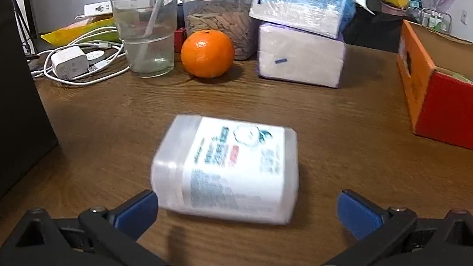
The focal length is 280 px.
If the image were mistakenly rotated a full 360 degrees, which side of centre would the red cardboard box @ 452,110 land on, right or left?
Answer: right
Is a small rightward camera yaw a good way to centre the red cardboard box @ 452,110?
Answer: yes
